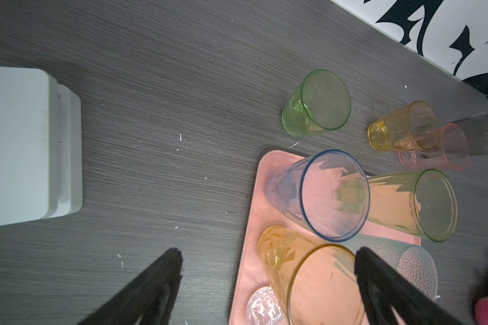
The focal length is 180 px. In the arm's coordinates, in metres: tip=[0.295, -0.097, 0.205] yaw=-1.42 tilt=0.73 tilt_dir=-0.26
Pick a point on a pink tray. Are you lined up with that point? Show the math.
Pink tray: pixel (264, 215)
Where the gripper would land if it went straight down: (222, 216)
Error right in the picture ≈ 0.067 m
Error up in the picture ≈ -0.002 m
Picture right, in the arm's axes = (cos(yaw), sin(yaw)) = (cos(-1.42), sin(-1.42)) = (0.150, -0.989)
Picture up, in the arm's axes = (-sin(yaw), cos(yaw)) = (0.989, 0.150)
Move = error right × picture right + error up × picture up = 0.067 × (0.150, -0.989) + (-0.002) × (0.989, 0.150) = (0.008, -0.067) m
Target = tip + move = (0.295, -0.097) + (0.008, -0.067) = (0.303, -0.164) m
Length of the move = √(0.008² + (-0.067)²) = 0.067 m
Lined up (within 0.02 m)? 0.067 ≥ 0.02, so no
